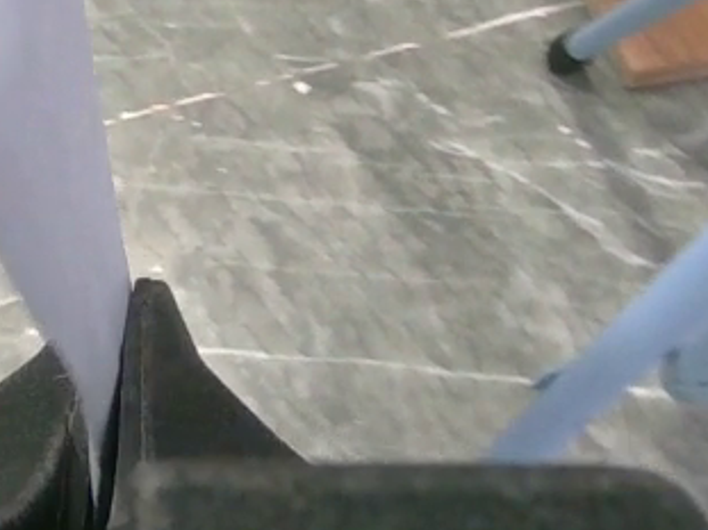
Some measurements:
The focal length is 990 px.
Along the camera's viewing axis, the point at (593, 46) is 43.8cm out.
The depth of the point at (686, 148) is 47.6cm.
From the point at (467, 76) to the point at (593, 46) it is 6.7cm.
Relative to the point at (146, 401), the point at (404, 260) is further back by 34.2cm.
